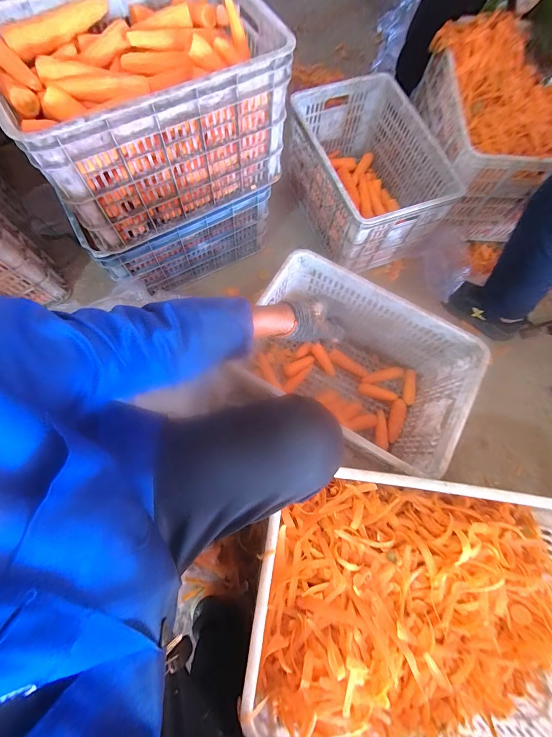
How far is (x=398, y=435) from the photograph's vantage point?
33.30 inches

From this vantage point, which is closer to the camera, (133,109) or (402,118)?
(133,109)

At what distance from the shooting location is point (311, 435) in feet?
1.267

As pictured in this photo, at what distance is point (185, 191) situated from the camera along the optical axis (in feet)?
2.217

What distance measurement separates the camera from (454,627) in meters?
0.561

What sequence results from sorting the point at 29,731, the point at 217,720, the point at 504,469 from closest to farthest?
1. the point at 29,731
2. the point at 217,720
3. the point at 504,469

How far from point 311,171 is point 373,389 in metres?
0.736

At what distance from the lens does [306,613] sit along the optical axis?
1.695 feet

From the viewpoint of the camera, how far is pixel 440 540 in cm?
57.7

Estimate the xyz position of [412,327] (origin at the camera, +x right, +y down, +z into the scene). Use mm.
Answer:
(351, -104, 748)

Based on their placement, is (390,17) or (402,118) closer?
(402,118)

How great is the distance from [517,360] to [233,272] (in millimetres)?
1062

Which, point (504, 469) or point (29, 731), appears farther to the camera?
point (504, 469)

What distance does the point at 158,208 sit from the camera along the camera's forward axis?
0.680 meters

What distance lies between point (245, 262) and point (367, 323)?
1.655ft

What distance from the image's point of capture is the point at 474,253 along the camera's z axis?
110.2 cm

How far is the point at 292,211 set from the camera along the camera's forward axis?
44.32 inches

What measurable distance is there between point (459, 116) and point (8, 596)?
4.477 ft

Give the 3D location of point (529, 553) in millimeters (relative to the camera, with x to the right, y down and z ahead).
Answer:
(533, 387, 610)

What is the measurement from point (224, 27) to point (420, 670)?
131.5cm

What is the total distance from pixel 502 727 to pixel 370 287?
0.900 metres

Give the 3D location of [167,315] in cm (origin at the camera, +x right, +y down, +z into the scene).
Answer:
(-14.6, -7.1, 39.2)

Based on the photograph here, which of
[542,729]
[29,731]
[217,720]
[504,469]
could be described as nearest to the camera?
[29,731]
